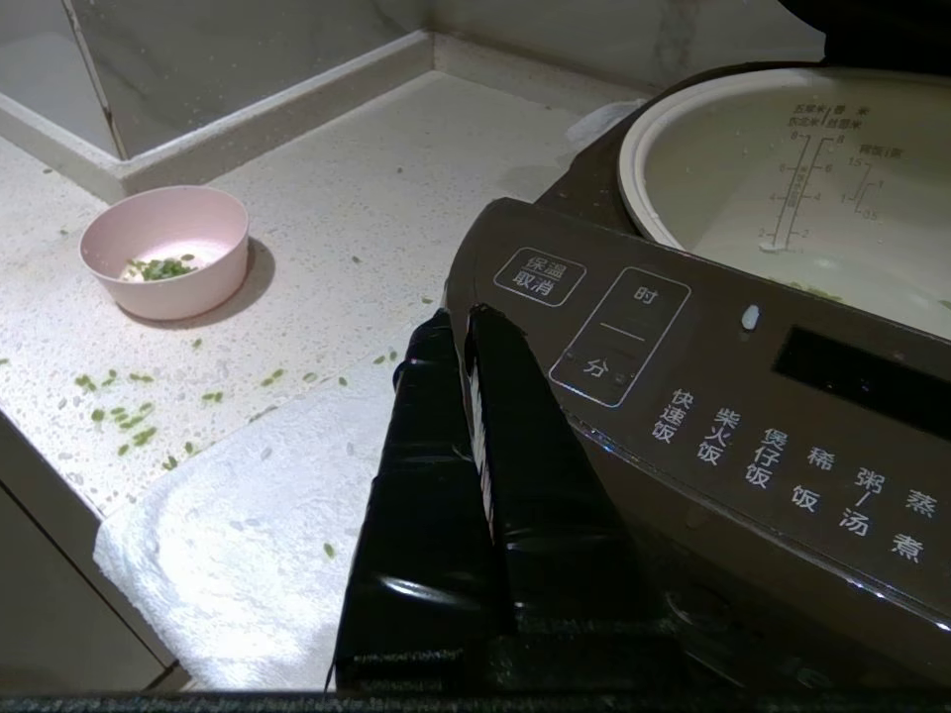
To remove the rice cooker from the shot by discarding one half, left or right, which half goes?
right
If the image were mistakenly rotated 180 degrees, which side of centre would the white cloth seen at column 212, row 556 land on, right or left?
right
